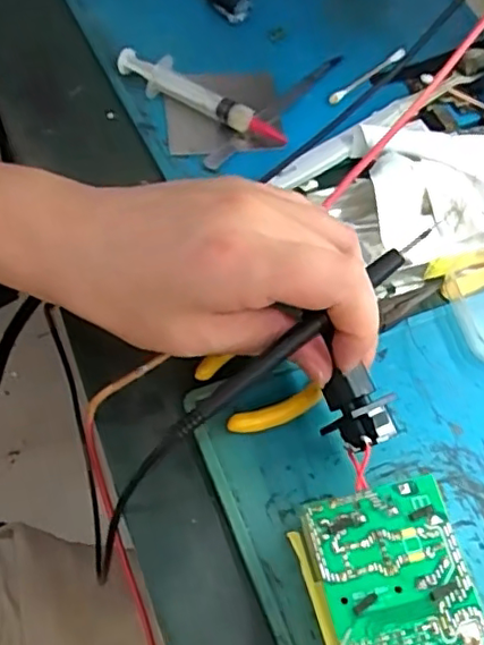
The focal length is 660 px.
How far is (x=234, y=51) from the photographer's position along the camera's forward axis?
44.8 centimetres

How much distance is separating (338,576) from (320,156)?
0.773 feet

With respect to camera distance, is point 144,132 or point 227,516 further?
point 144,132

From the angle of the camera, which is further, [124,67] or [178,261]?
[124,67]

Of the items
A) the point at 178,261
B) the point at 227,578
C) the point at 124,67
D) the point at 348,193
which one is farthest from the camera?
the point at 124,67

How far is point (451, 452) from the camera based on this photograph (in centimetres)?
29.6

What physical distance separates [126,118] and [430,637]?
0.327 metres

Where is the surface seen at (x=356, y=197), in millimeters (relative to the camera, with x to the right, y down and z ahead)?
(64, -68, 376)

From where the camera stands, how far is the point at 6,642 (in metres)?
0.415

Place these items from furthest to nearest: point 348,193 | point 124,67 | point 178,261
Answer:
point 124,67 → point 348,193 → point 178,261

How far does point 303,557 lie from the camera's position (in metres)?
0.267

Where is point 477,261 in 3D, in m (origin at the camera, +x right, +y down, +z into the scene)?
(0.124, -0.032, 0.346)

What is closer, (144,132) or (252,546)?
(252,546)

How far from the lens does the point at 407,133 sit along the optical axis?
38.7 centimetres

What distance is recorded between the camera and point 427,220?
0.373m

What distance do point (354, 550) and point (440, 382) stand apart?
10.7 cm

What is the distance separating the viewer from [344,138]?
39.1cm

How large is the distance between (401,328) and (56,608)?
0.294 m

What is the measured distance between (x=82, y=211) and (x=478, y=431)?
7.91 inches

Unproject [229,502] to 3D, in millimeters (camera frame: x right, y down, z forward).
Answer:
(-5, 79, 285)

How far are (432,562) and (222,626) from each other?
0.287 feet

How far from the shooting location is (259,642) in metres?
0.252

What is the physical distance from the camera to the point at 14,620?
1.386 feet
